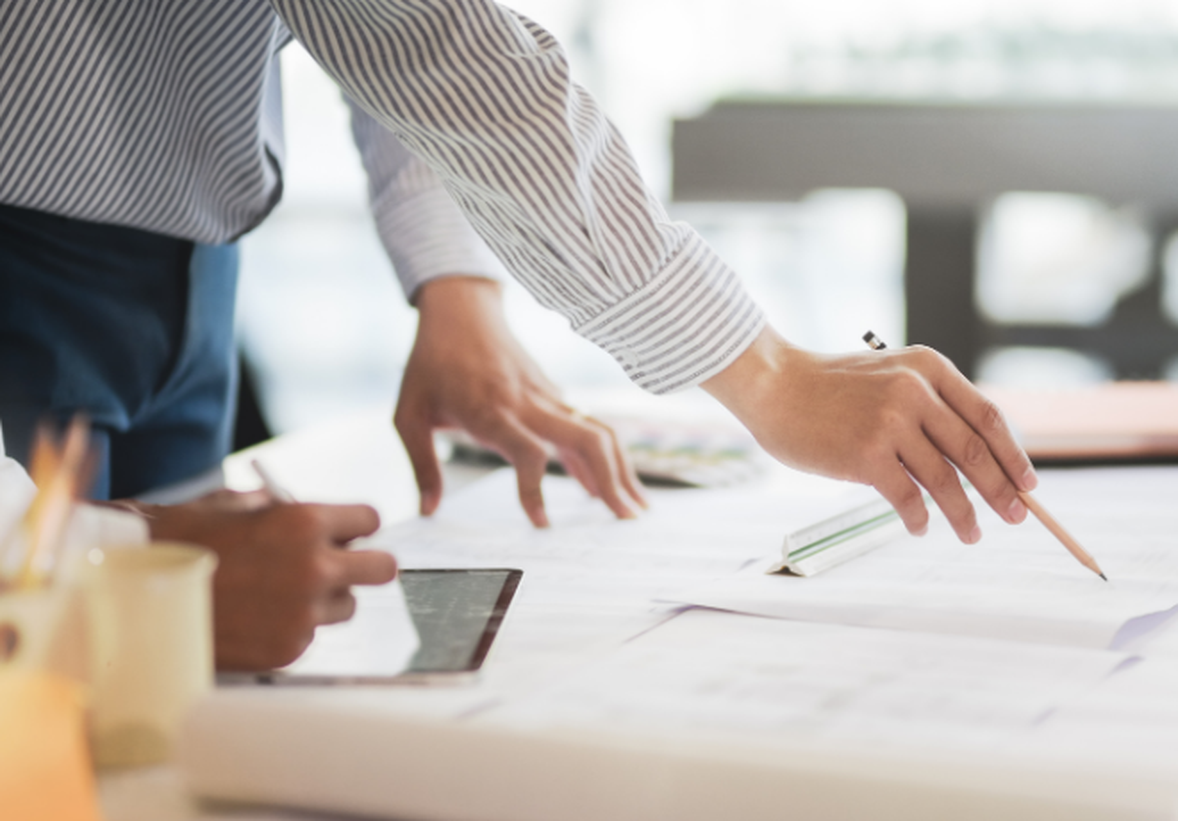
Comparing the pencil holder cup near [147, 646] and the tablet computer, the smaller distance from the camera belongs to the pencil holder cup.
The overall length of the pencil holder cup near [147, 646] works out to 0.106 m.
